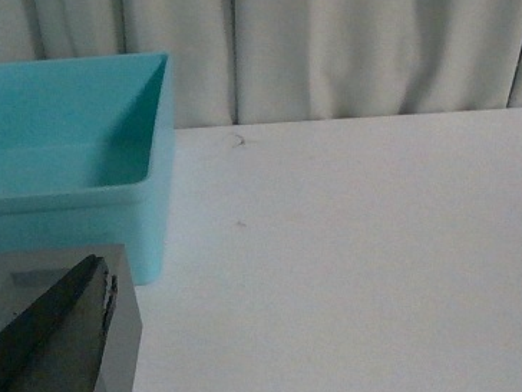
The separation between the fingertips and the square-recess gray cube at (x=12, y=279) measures 0.312 m.
